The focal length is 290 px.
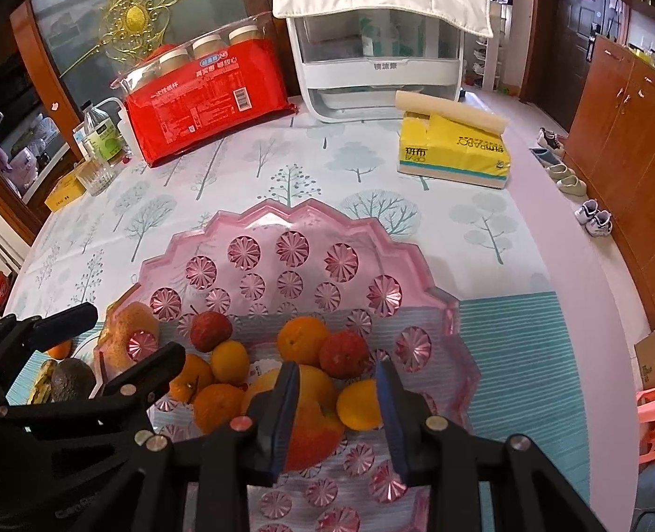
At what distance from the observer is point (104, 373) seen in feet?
0.549

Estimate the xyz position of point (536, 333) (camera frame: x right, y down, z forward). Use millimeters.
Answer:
(185, 56, 200)

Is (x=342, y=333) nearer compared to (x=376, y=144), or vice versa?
(x=342, y=333)

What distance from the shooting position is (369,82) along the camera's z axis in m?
0.350

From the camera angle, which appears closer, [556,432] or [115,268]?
[556,432]

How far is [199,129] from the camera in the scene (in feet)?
1.409

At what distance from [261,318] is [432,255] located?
167 millimetres

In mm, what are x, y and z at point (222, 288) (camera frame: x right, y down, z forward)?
(-91, 18, 238)

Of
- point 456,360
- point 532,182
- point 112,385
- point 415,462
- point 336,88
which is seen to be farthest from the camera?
point 336,88

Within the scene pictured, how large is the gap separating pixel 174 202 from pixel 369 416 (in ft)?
1.271

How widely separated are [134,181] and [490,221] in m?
0.598

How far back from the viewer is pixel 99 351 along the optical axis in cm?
17.2

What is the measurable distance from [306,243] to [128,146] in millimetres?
629

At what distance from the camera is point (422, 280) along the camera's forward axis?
174 millimetres

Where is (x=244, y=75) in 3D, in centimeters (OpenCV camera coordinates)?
(-14.3, -33.1, 40.0)

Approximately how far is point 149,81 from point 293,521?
2.034 feet

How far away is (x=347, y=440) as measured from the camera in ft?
0.549

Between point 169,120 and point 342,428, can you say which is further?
point 169,120

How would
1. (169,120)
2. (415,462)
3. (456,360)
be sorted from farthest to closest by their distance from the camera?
(169,120) → (456,360) → (415,462)

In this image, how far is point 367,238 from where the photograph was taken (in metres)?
0.202

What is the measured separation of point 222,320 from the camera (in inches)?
8.33

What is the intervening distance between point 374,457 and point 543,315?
0.197m

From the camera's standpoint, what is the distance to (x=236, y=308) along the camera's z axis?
23.9 cm
